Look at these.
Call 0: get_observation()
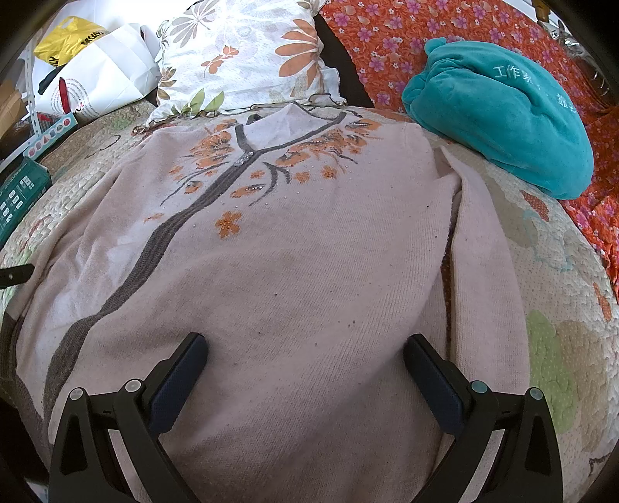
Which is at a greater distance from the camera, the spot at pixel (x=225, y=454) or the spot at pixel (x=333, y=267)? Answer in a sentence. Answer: The spot at pixel (x=333, y=267) is the farther one.
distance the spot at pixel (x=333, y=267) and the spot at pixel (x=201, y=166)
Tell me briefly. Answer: approx 19 cm
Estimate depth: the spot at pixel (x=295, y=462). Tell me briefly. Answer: Somewhere near 7 cm.
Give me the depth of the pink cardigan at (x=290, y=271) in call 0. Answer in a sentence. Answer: The camera is 13 cm from the pink cardigan at (x=290, y=271) in call 0.
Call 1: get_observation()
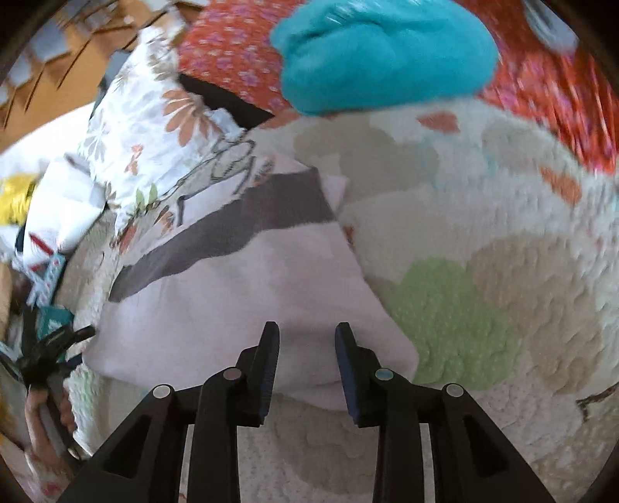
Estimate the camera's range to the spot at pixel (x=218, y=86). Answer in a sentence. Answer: The depth is 39 cm.
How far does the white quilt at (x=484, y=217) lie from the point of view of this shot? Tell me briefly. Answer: Estimated at 15 cm.
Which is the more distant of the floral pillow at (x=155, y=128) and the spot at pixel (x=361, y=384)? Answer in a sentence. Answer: That would be the floral pillow at (x=155, y=128).
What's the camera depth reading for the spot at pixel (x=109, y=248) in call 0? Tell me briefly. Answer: About 15 cm.
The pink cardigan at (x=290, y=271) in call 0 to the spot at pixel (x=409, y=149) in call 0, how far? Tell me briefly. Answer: 21 cm or so.
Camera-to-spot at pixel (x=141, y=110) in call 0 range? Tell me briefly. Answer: Roughly 50 cm from the viewpoint.
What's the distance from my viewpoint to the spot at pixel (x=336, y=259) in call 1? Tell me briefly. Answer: Looks like 17 cm.
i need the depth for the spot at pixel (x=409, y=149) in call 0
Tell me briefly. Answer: Approximately 23 cm.
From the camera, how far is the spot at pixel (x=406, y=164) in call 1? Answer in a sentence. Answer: That's 22 cm.
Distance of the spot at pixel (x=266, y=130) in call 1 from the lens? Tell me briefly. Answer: Around 39 cm.
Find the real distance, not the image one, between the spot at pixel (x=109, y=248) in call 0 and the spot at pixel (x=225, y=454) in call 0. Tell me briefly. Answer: Straight line: 18 cm.
